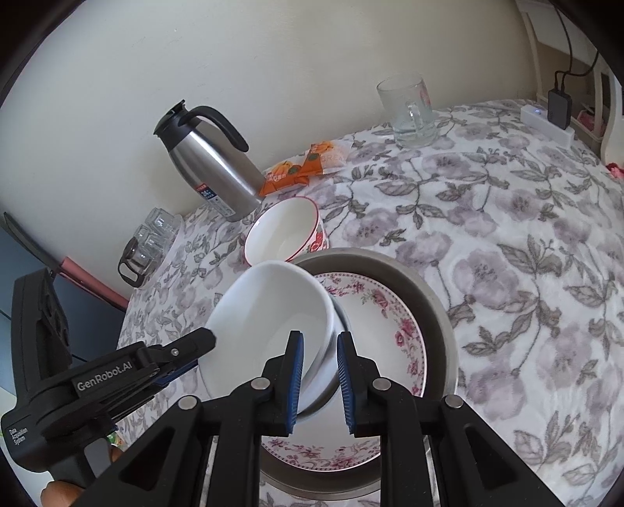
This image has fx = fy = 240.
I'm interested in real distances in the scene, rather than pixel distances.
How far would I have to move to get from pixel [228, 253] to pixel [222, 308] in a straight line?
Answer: 0.269 m
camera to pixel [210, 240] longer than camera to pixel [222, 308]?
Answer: yes
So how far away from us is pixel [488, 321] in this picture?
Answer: 0.185 m
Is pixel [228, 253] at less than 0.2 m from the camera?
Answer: no
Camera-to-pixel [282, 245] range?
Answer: 0.362 m
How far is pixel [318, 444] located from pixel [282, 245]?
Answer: 0.276 m
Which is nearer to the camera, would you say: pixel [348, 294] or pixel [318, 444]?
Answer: pixel [318, 444]
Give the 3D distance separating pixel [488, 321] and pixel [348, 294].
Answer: 0.145 m
